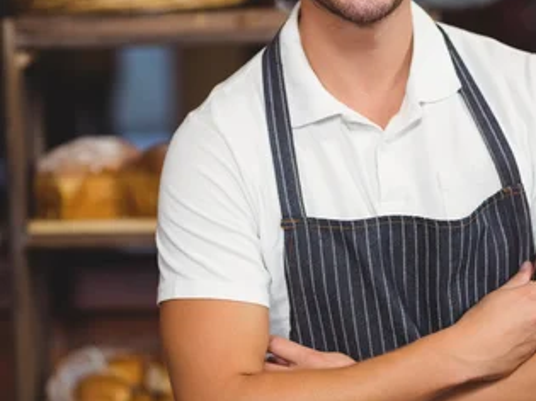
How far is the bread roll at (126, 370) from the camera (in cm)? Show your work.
Endpoints: (106, 370), (145, 370)
Real size ≈ 5.6 cm
Size in pixels = 145 - 106 = 39 px
Focal length ≈ 2130 px
Depth = focal length · real size / size in pixels = 2130 · 5.6 / 39 = 305.8 cm
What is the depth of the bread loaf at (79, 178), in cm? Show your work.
Endpoints: (34, 180), (122, 180)
Real size ≈ 12.0 cm
Size in pixels = 122 - 34 = 88 px
Depth = focal length · real size / size in pixels = 2130 · 12.0 / 88 = 290.5 cm
